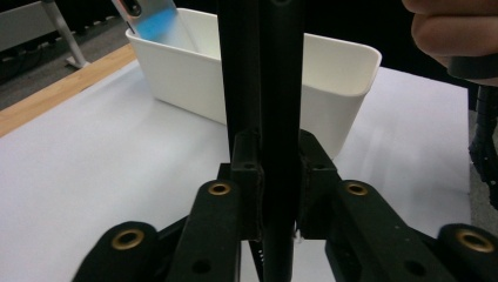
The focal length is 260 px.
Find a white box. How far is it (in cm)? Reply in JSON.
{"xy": [180, 64], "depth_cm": 28.1}
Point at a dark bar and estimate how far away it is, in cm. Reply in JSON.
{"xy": [281, 13], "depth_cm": 6.1}
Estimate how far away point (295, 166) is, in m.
0.080
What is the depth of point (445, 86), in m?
0.379
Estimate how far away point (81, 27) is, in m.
1.961
